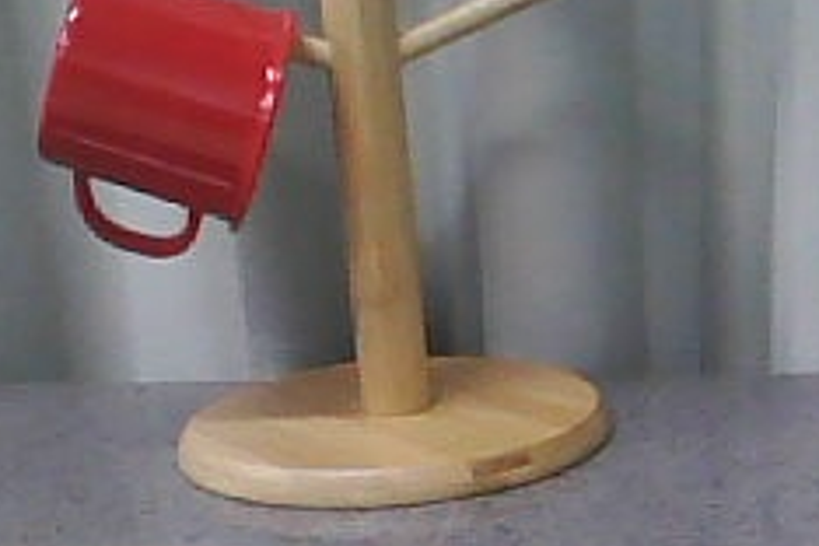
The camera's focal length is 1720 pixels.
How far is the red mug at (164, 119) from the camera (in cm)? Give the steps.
Real span ≈ 6.7 cm
Endpoints: (47, 89), (267, 146)
Apparent span = sqrt((267 - 47)^2 + (146 - 89)^2) = 227 px
Distance from the camera = focal length * real span / apparent span = 1720 * 6.7 / 227 = 50.8 cm
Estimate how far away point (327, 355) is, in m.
0.708
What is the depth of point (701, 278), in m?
0.685
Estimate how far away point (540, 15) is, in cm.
64.0
